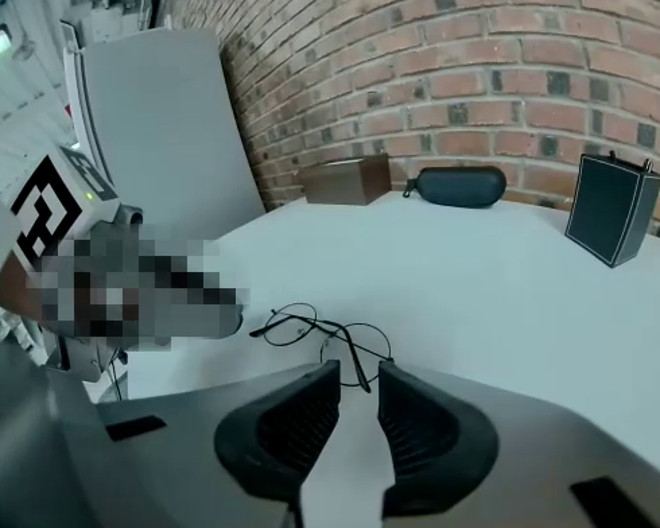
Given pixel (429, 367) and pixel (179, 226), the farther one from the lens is pixel (179, 226).
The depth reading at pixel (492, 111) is 9.7 inches.
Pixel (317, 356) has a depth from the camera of 6.6 inches.
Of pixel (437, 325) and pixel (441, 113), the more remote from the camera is pixel (441, 113).
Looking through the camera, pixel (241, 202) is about 31.1 inches away.
